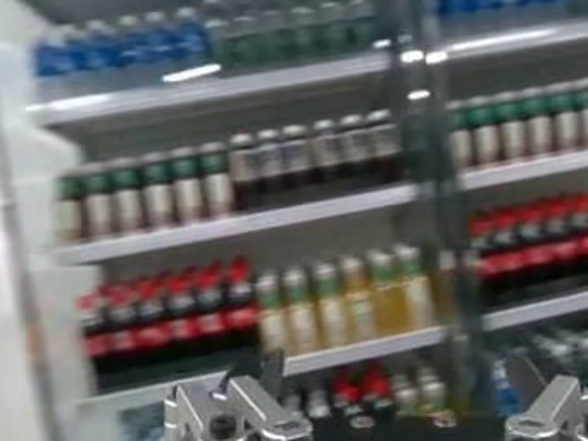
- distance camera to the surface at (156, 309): 140.3 cm.
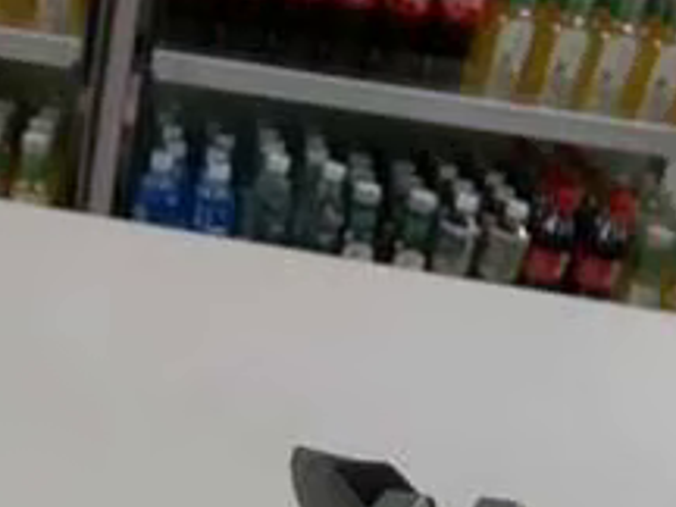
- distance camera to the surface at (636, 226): 162.7 cm.
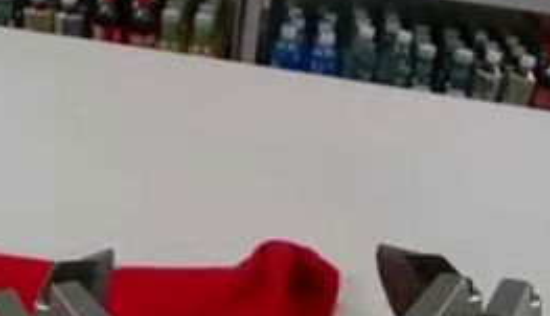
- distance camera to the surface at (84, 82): 57.9 cm.
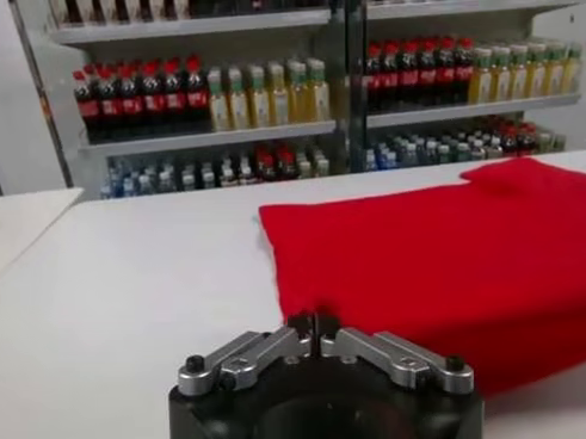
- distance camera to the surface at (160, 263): 44.0 cm.
